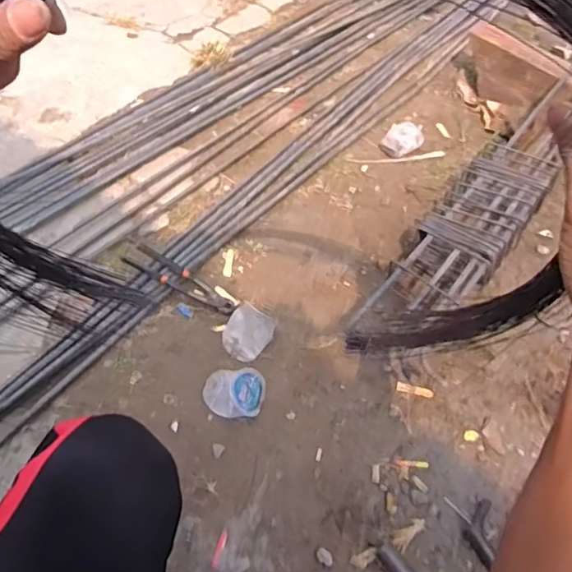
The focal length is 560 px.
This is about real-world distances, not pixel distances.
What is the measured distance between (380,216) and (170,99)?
0.58 metres

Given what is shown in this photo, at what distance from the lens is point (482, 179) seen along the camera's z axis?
112.2 cm

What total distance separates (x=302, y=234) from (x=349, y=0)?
3.142 feet

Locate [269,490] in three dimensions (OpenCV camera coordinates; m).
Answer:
(-0.026, 0.301, 0.842)

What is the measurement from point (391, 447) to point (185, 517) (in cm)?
33.6

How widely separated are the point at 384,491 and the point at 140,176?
770 millimetres

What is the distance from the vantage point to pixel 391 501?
85.3 cm

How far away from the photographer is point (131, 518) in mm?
435

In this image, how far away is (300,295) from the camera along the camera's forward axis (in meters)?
1.07

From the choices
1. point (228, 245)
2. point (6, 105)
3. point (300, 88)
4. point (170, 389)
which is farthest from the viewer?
point (300, 88)

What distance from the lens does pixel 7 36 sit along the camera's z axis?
0.23m

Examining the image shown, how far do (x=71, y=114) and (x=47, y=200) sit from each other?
292 millimetres

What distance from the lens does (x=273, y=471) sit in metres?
0.86

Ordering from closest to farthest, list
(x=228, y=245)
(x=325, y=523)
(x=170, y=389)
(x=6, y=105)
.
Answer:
(x=325, y=523) → (x=170, y=389) → (x=228, y=245) → (x=6, y=105)

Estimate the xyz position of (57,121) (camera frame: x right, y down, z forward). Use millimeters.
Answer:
(-535, -387, 1238)

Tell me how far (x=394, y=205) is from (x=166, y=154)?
0.51 metres

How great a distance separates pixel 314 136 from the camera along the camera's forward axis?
129.9cm

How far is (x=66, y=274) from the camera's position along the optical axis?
488mm

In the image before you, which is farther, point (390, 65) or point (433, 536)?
point (390, 65)

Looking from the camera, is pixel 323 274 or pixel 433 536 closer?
pixel 433 536

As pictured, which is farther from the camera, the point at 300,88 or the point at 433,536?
the point at 300,88

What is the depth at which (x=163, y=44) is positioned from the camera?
57.78 inches

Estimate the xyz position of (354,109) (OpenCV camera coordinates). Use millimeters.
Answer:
(166, -436, 1367)
